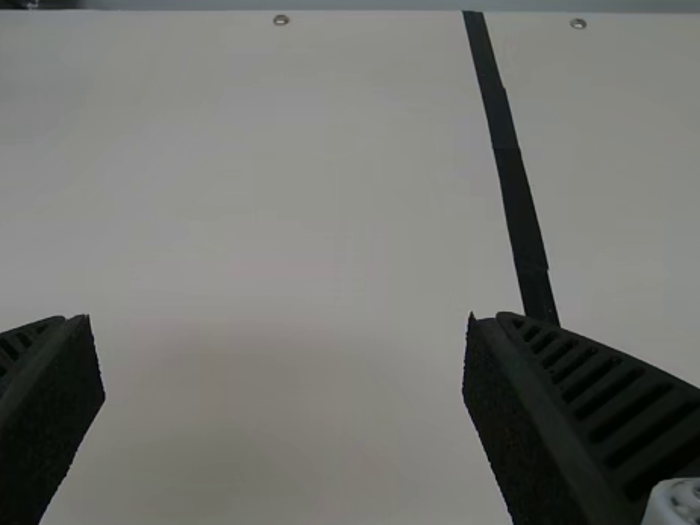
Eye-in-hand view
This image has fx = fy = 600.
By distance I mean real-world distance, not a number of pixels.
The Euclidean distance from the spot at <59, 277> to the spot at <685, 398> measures 311 mm.
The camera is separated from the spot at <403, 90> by 453 mm.
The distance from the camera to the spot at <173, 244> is 342 mm.
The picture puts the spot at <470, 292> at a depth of 337 mm.
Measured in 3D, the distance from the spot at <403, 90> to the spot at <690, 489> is 409 mm.
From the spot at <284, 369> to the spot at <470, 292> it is 115 mm.
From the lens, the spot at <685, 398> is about 98 mm away.
